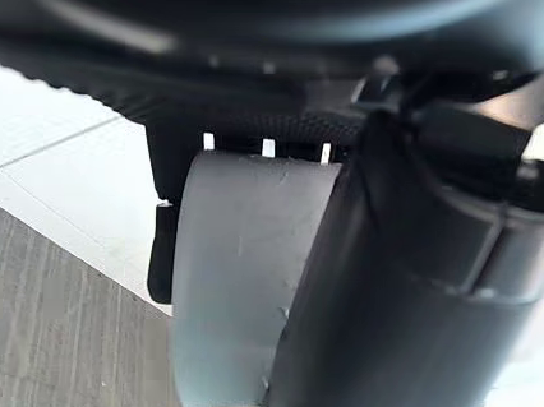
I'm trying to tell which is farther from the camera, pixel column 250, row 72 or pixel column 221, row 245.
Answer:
Pixel column 221, row 245.
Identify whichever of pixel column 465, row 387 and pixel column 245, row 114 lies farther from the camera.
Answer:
Pixel column 245, row 114.
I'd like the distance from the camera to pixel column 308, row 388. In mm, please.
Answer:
~63 mm.
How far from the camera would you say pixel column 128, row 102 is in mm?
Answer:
~69 mm.
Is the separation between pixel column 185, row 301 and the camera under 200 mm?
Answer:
Yes.
